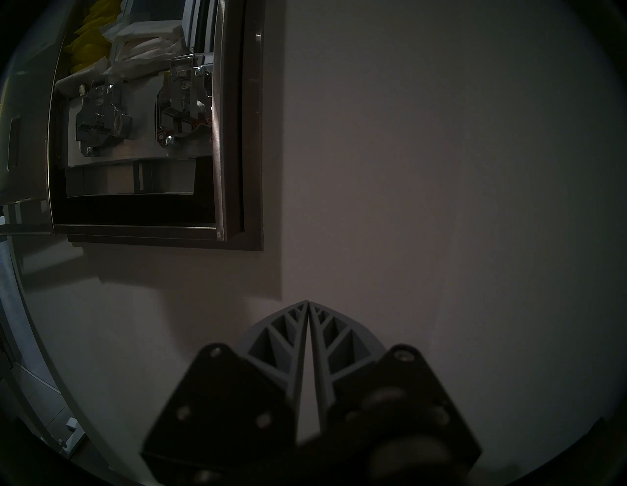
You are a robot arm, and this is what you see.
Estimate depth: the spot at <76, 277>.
34.9 cm
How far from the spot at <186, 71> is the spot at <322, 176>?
18.9 cm
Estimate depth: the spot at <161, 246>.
29.3 cm
